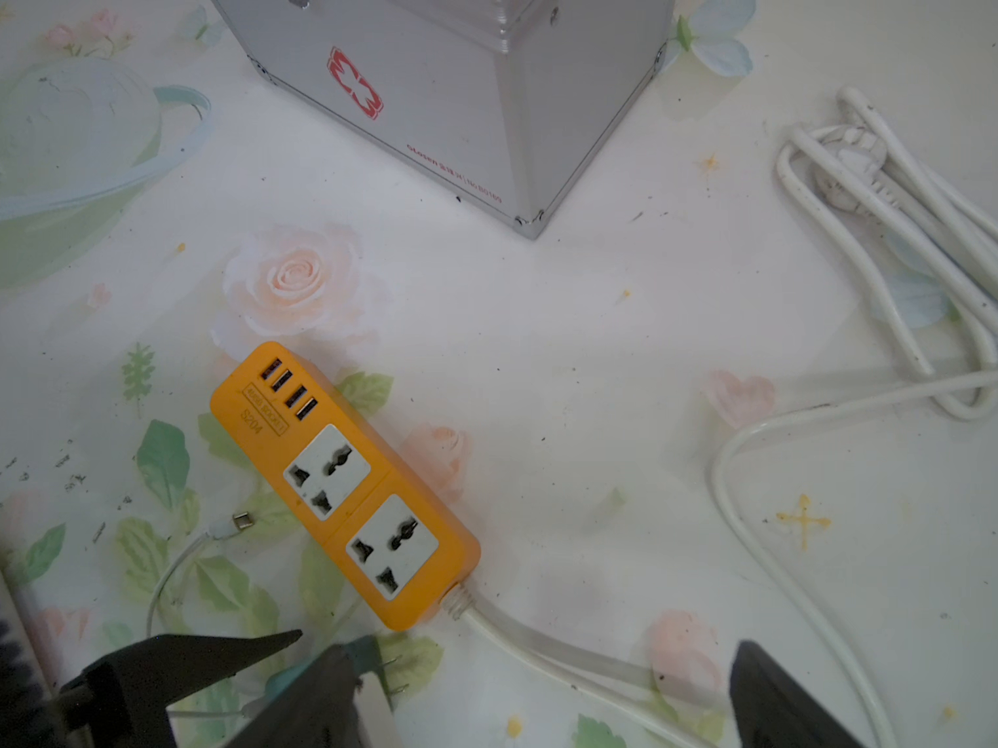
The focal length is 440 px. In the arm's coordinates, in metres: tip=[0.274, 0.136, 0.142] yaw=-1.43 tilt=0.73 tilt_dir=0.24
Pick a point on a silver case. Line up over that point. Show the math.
Silver case: at (506, 83)
Going straight down, the gripper lands at: (566, 589)
Gap right in the picture ~ -0.021 m
Gap up in the picture ~ 0.200 m
Picture right, in the arm's axes = (cos(yaw), sin(yaw)) = (cos(-1.43), sin(-1.43)) = (0.140, -0.990)
Picture up, in the arm's axes = (-sin(yaw), cos(yaw)) = (0.990, 0.140)
Move = gap right * picture right + gap up * picture up = -0.021 * (0.140, -0.990) + 0.200 * (0.990, 0.140) = (0.195, 0.049) m
New position = tip + move = (0.274, 0.136) + (0.195, 0.049) = (0.469, 0.185) m
Distance to move = sqrt(0.195**2 + 0.049**2) = 0.201 m
Lined up already (within 0.02 m)? 0.201 >= 0.02, so no
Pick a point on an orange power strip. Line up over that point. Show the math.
Orange power strip: at (401, 547)
Going straight down, the gripper lands at: (566, 589)
Gap right in the picture ~ -0.077 m
Gap up in the picture ~ 0.019 m
Picture right, in the arm's axes = (cos(yaw), sin(yaw)) = (cos(-1.43), sin(-1.43)) = (0.140, -0.990)
Picture up, in the arm's axes = (-sin(yaw), cos(yaw)) = (0.990, 0.140)
Move = gap right * picture right + gap up * picture up = -0.077 * (0.140, -0.990) + 0.019 * (0.990, 0.140) = (0.008, 0.079) m
New position = tip + move = (0.274, 0.136) + (0.008, 0.079) = (0.282, 0.215) m
Distance to move = sqrt(0.008**2 + 0.079**2) = 0.079 m
Lined up already (within 0.02 m)? 0.079 >= 0.02, so no
